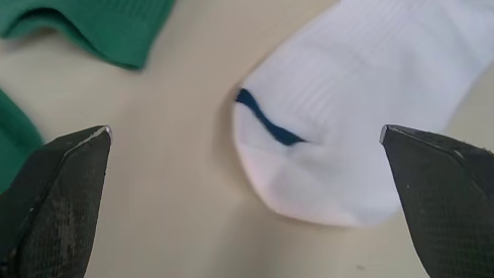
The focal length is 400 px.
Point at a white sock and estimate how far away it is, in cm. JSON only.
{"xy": [396, 54], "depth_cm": 20.0}
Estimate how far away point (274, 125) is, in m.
0.163
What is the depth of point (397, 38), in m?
0.206
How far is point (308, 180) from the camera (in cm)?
15.3
